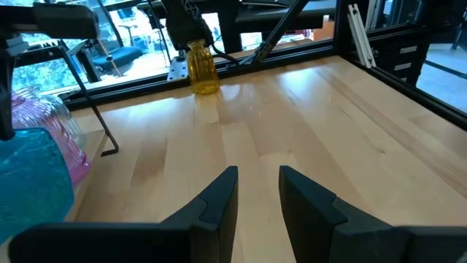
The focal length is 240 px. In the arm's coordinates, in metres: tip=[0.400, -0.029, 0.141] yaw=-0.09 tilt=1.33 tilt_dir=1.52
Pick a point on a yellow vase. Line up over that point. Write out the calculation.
Yellow vase: at (200, 61)
Spot straight below the gripper: below the picture
Gap right in the picture ≈ -0.095 m
Gap up in the picture ≈ 0.409 m
Picture right, in the arm's axes = (cos(yaw), sin(yaw)) = (cos(-0.09), sin(-0.09)) = (0.996, -0.090)
Picture up, in the arm's axes = (-sin(yaw), cos(yaw)) = (0.090, 0.996)
Move = gap right × picture right + gap up × picture up = -0.095 × (0.996, -0.090) + 0.409 × (0.090, 0.996) = (-0.058, 0.416) m
New position = tip + move = (0.400, -0.029) + (-0.058, 0.416) = (0.342, 0.387) m
Distance to move = √((-0.058)² + 0.416²) = 0.420 m
Lined up before moving (within 0.02 m)? 0.420 ≥ 0.02, so no
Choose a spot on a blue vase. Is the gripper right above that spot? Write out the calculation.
Blue vase: at (36, 187)
Spot straight below the gripper: below the picture
Gap right in the picture ≈ -0.211 m
Gap up in the picture ≈ 0.075 m
Picture right, in the arm's axes = (cos(yaw), sin(yaw)) = (cos(-0.09), sin(-0.09)) = (0.996, -0.090)
Picture up, in the arm's axes = (-sin(yaw), cos(yaw)) = (0.090, 0.996)
Move = gap right × picture right + gap up × picture up = -0.211 × (0.996, -0.090) + 0.075 × (0.090, 0.996) = (-0.203, 0.094) m
New position = tip + move = (0.400, -0.029) + (-0.203, 0.094) = (0.197, 0.065) m
Distance to move = √((-0.203)² + 0.094²) = 0.224 m
Lined up (within 0.02 m)? 0.224 ≥ 0.02, so no
